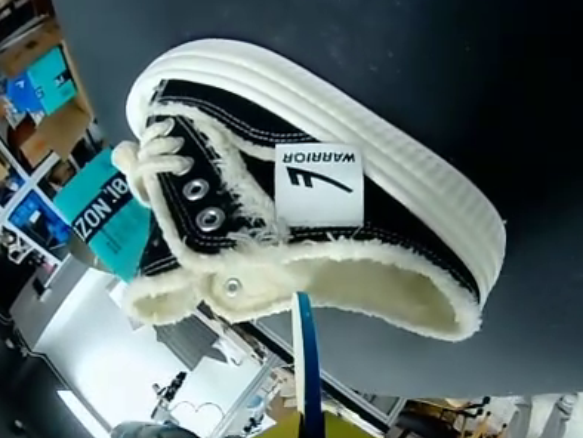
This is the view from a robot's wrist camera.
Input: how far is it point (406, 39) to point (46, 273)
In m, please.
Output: approximately 4.268 m
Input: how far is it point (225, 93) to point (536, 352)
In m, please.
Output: approximately 0.248 m
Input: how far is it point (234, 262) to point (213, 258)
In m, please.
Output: approximately 0.008 m
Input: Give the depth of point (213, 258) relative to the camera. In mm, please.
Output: approximately 107 mm
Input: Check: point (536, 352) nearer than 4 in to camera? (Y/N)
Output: N
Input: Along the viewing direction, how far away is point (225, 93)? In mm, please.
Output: approximately 144 mm
